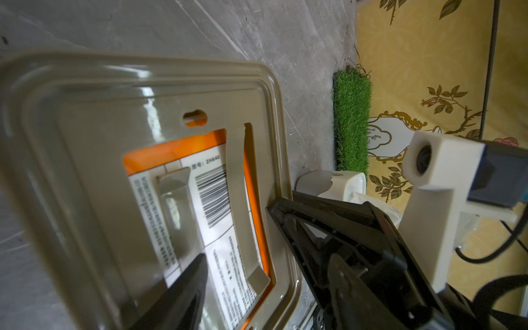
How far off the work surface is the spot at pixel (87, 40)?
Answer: 0.0 centimetres
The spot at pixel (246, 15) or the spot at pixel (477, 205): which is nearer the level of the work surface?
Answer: The spot at pixel (246, 15)
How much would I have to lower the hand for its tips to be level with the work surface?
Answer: 12.0 centimetres
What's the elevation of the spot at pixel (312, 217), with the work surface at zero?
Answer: 10.5 centimetres
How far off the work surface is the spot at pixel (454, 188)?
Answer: 19.3 centimetres
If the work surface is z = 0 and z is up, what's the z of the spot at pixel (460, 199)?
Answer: 19.7 centimetres
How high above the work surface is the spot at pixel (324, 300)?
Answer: 12.0 centimetres
